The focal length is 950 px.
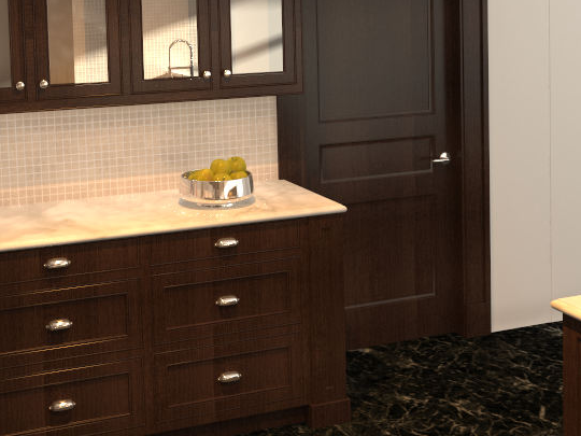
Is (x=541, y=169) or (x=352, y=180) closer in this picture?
(x=352, y=180)

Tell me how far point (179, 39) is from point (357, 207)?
1.41 m

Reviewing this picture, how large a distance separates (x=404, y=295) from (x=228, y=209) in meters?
1.45

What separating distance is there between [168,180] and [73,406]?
1.08 metres

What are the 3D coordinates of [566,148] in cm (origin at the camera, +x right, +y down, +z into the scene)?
(145, -38, 515)

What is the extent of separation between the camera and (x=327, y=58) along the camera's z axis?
4.58 metres

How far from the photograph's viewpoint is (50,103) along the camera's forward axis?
3698mm

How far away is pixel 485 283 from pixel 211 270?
1830 millimetres

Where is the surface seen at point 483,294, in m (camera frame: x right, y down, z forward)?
(0.98, 0.38, 5.10)

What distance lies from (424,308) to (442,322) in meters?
0.14

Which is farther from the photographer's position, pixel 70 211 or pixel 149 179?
pixel 149 179

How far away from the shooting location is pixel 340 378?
4.13 meters

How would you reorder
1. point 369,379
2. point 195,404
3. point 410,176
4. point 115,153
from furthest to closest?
point 410,176
point 369,379
point 115,153
point 195,404

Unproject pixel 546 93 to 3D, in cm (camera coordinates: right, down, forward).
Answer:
(133, -65, 503)

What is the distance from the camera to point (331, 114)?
4.66 metres

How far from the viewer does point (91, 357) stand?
367 centimetres

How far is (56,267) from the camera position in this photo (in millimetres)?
3515

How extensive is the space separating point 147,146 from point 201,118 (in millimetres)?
278

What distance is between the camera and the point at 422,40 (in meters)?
4.78

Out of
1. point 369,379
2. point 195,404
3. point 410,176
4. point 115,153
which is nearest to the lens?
point 195,404

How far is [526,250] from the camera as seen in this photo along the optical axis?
204 inches

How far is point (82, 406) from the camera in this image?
3707 millimetres
